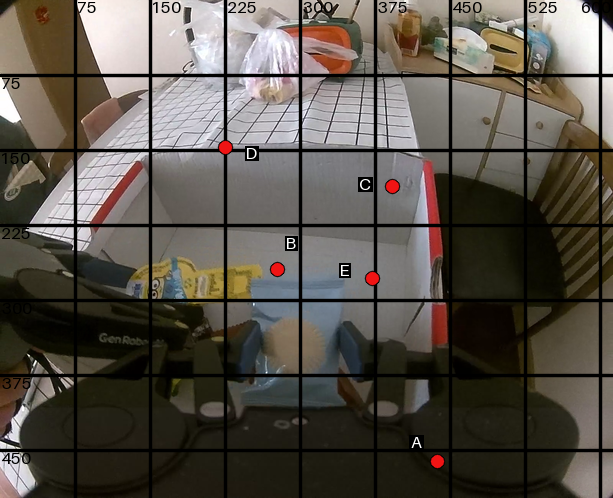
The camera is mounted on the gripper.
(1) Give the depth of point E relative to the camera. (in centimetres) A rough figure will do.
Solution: 26 centimeters.
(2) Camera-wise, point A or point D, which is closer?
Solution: Point A.
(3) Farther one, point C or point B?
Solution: Point B.
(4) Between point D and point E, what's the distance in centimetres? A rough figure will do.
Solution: 18 centimeters.
